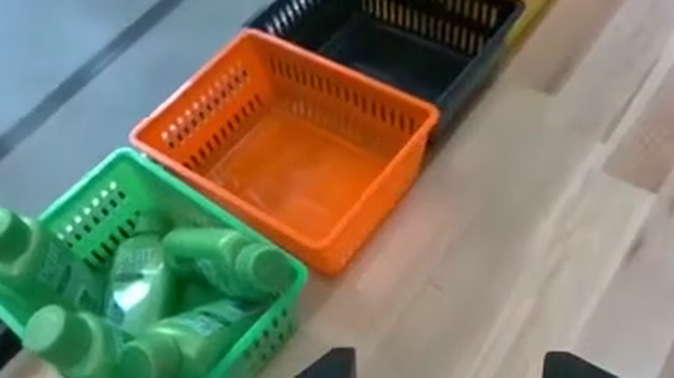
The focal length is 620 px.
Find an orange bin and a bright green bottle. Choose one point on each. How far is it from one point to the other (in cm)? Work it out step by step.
Orange bin: at (292, 137), depth ≈ 42.2 cm
Bright green bottle: at (184, 344), depth ≈ 27.7 cm
Offset in the image plane ≈ 13.1 cm
Depth offset = 42.2 - 27.7 = 14.5 cm
Straight-line distance = √(offset in the image plane² + depth offset²) = √(13.1² + 14.5²) = 19.5 cm
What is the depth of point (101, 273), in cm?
36.9
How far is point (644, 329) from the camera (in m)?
0.333
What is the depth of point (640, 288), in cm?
34.5
